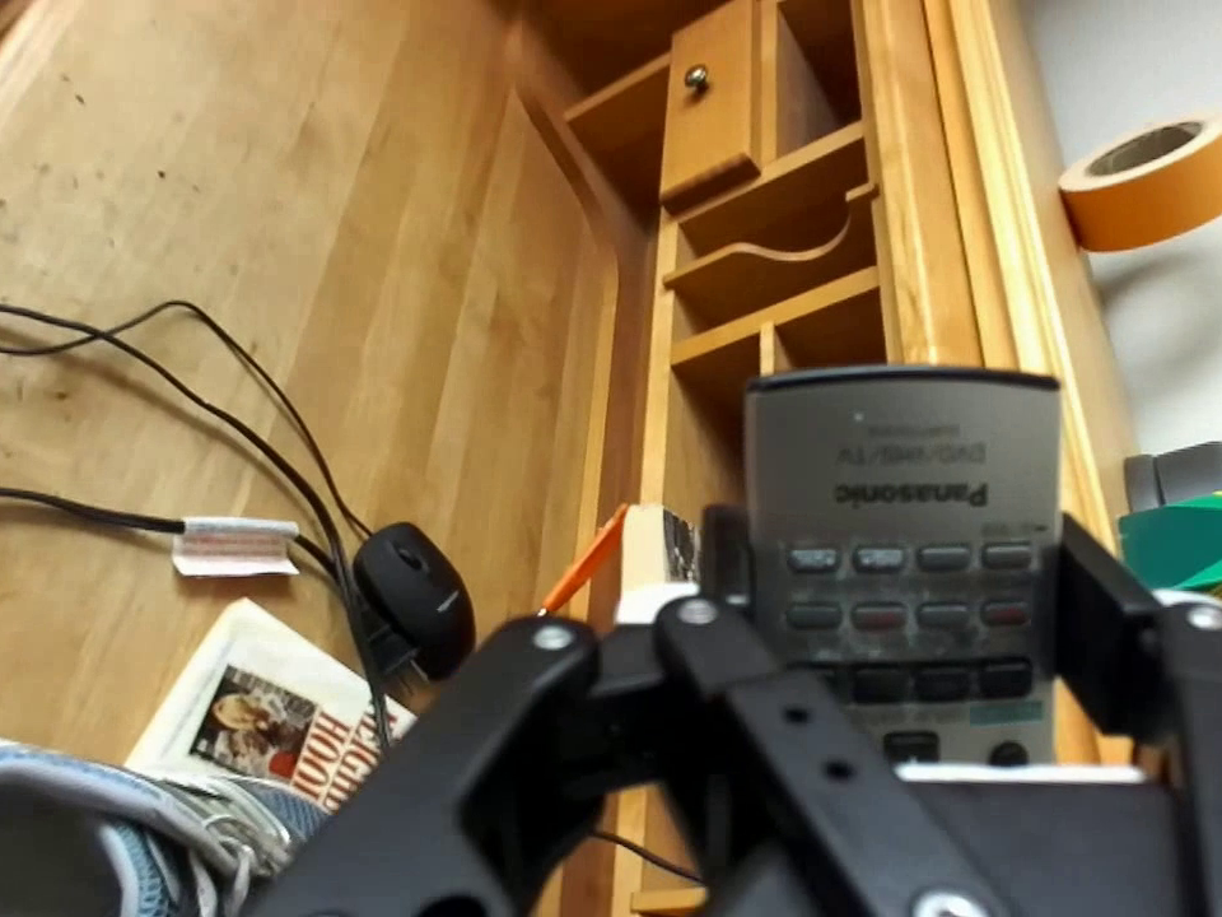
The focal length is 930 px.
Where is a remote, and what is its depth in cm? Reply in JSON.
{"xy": [906, 508], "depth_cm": 14.5}
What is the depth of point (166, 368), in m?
0.507
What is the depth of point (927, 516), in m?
0.145
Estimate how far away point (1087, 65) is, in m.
0.885
